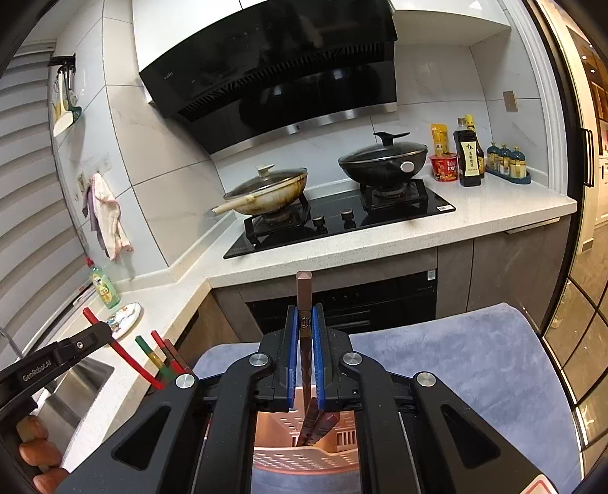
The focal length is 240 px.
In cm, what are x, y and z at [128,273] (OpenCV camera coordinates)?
(-70.2, 10.1, 75.7)

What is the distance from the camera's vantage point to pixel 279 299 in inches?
27.65

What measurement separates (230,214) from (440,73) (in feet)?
4.226

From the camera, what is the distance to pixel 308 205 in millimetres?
986

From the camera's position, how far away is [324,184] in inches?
43.52

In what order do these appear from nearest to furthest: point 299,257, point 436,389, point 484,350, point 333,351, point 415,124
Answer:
point 436,389 < point 333,351 < point 484,350 < point 299,257 < point 415,124

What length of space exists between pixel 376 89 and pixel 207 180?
2.791 ft

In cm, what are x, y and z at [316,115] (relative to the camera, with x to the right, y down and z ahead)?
(5.1, -55.3, 89.0)

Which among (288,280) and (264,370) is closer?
(264,370)

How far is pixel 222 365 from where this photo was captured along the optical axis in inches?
17.16

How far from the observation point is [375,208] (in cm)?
75.8

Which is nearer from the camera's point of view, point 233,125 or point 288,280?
point 288,280

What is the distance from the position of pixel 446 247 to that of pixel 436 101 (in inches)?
30.87

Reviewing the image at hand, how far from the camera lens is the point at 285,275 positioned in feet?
2.100

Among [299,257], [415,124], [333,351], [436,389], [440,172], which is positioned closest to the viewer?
[436,389]

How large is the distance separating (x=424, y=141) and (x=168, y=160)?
1112 millimetres

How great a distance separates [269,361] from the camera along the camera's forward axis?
0.073 meters

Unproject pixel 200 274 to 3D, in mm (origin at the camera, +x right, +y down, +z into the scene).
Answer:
(-338, 87, 723)

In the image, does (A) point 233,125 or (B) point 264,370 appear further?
(A) point 233,125

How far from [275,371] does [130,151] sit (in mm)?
837

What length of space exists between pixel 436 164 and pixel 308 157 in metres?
0.577

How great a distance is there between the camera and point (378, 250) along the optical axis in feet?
1.886

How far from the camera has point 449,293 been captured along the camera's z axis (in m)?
0.625
